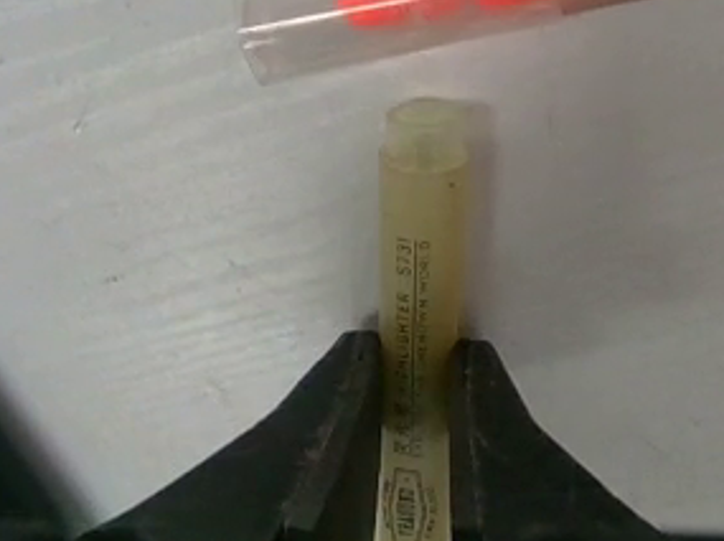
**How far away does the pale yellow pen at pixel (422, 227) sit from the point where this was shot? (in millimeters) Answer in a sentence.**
The depth is 134 mm.

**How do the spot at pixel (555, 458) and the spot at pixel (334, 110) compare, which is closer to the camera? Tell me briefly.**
Closer: the spot at pixel (555, 458)

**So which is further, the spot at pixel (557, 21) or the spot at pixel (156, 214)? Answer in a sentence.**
That's the spot at pixel (156, 214).

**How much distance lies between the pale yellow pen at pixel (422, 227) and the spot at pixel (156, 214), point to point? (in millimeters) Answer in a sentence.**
The distance is about 39 mm.

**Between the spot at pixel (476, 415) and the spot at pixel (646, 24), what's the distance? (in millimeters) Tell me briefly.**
About 54 mm.

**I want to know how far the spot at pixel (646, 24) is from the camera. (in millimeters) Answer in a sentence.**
The depth is 122 mm.

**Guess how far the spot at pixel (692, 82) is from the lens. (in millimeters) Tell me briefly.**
About 125 mm from the camera.

